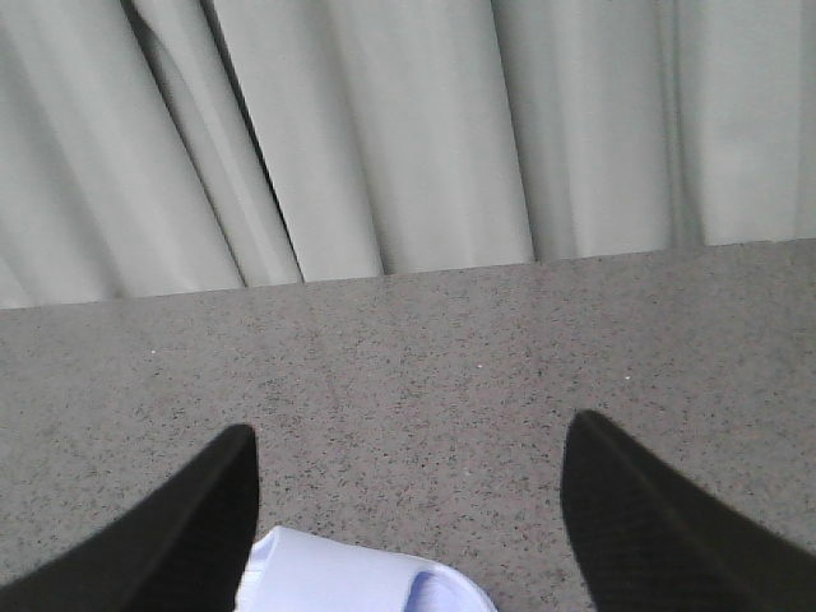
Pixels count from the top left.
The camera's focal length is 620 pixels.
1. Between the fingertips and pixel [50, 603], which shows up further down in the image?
Pixel [50, 603]
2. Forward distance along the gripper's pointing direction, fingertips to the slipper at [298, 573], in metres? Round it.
0.15
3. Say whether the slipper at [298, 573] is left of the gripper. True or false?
True
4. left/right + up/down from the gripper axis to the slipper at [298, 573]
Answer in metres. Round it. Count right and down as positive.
-0.06, 0.17
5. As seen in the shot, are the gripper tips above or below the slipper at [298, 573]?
Above
